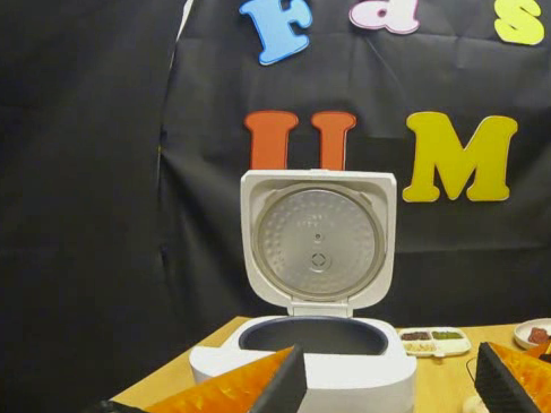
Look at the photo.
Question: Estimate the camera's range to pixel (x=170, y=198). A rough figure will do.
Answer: 39 inches

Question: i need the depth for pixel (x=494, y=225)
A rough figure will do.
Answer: 33 inches

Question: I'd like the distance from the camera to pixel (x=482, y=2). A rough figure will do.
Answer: 32 inches

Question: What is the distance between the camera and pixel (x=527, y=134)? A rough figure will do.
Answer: 31 inches

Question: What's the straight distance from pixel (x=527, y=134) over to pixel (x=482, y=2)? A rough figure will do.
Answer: 20 inches

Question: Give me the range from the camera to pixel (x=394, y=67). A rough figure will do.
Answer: 35 inches

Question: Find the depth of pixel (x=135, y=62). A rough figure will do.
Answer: 34 inches

